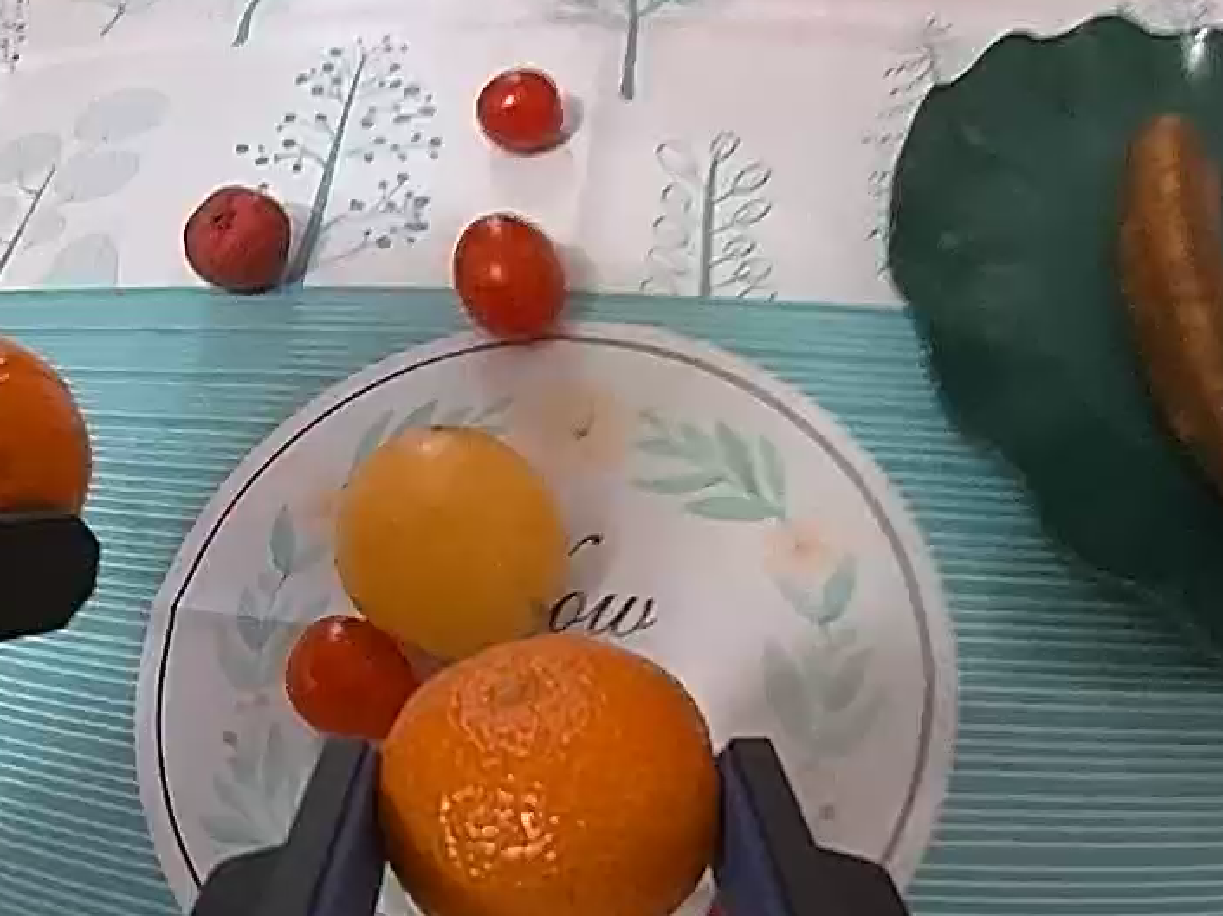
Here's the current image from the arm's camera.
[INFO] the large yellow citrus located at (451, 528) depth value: 0.224 meters
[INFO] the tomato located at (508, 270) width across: 0.029 meters
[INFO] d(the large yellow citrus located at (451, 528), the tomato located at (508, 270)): 0.088 meters
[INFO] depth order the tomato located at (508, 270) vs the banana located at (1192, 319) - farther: the tomato
